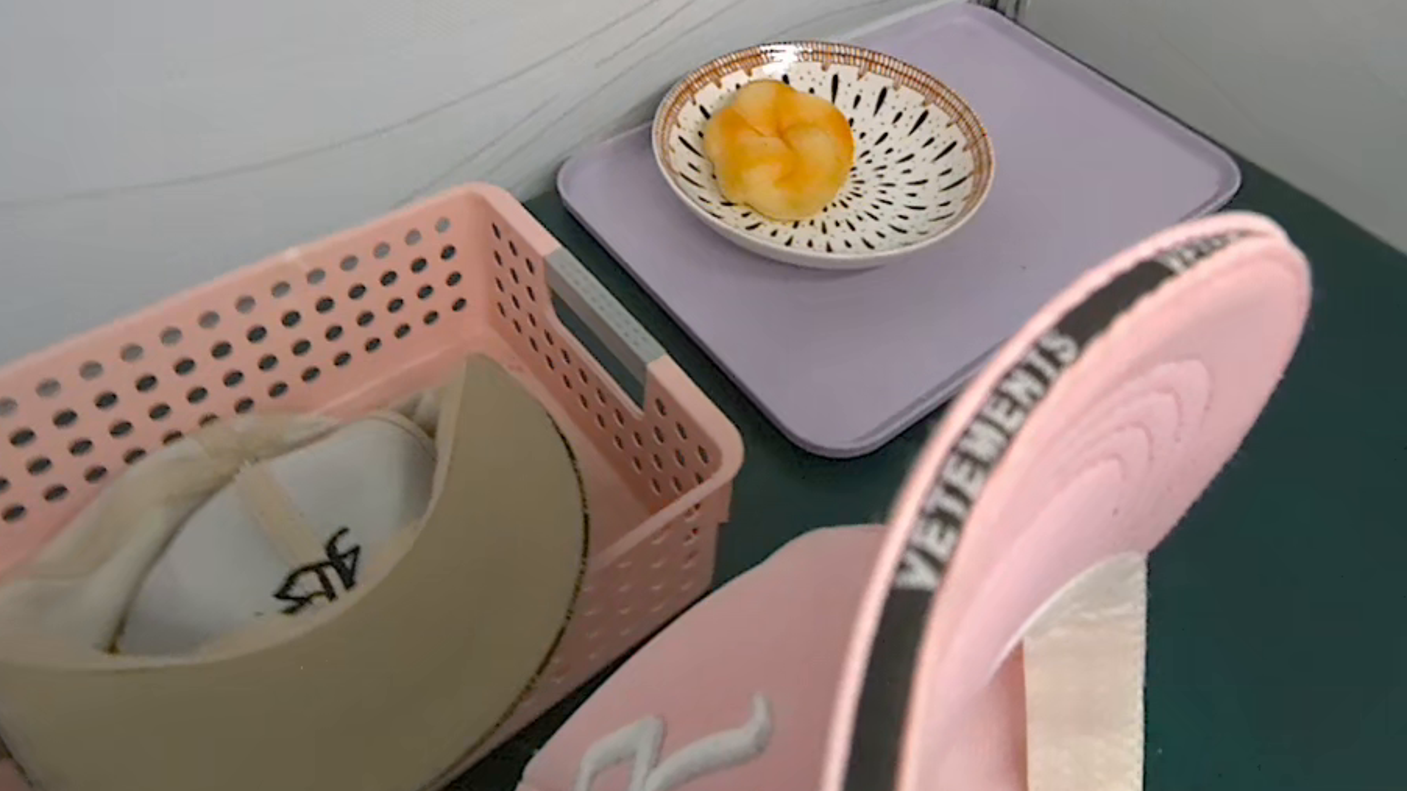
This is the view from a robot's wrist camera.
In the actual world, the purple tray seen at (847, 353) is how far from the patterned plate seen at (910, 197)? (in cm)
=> Just about 12.3 centimeters.
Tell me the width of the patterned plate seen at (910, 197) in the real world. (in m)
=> Probably around 0.203 meters.
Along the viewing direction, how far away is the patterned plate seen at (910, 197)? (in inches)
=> 25.0 inches.
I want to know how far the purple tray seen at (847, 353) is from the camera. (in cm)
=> 55.5 centimeters or so.
